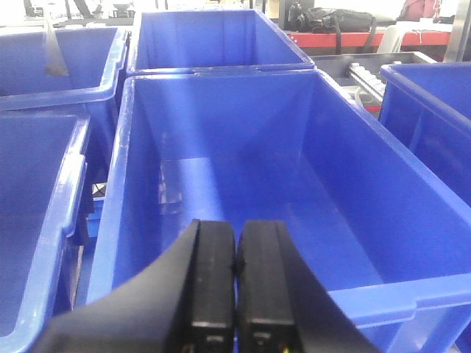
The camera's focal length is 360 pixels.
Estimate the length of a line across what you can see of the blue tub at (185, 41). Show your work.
True span: about 35.4 cm
Edges: (130, 44), (289, 38)
Span in pixels = sqrt((289 - 130)^2 + (44 - 38)^2) = 159 px
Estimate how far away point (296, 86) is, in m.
0.668
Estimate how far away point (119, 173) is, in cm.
39.1
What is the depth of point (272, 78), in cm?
65.3
